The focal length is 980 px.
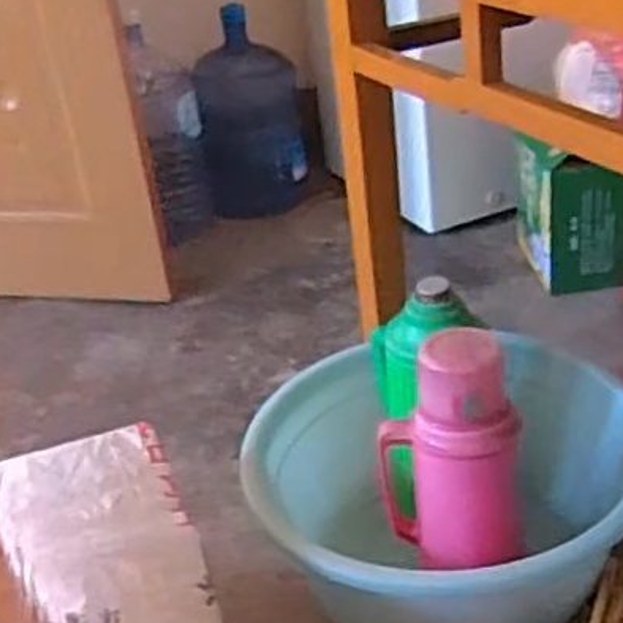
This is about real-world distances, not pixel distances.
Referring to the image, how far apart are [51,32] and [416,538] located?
3.483ft

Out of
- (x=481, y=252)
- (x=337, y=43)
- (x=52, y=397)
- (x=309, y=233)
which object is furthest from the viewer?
(x=309, y=233)

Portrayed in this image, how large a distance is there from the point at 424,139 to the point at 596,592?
1.02m

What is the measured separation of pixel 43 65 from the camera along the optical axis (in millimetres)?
1682

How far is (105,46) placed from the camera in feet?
5.42

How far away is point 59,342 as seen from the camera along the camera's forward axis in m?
1.66

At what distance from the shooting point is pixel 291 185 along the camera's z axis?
6.895 feet

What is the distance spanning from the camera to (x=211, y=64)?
6.658ft

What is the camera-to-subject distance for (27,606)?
249 mm

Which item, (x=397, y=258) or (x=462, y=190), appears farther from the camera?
(x=462, y=190)

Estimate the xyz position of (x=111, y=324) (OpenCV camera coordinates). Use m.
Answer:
(-0.339, 0.022, 1.710)

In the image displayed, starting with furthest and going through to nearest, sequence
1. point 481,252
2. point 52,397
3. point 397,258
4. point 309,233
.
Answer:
point 309,233, point 481,252, point 52,397, point 397,258

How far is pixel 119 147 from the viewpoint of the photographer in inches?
67.84

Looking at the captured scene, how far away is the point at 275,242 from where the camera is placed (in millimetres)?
2014

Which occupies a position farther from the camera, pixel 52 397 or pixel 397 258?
pixel 52 397

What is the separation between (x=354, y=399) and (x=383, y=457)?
21.8cm

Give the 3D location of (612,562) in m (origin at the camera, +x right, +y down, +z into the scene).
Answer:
(0.331, 0.276, 1.058)

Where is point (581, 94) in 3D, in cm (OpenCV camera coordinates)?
(45.4, -36.7, 160.6)

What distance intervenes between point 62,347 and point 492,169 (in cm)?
85.6

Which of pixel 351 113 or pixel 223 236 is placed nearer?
pixel 351 113

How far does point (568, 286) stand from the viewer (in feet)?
5.50

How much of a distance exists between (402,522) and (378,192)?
0.41 meters

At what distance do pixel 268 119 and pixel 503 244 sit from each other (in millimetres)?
586
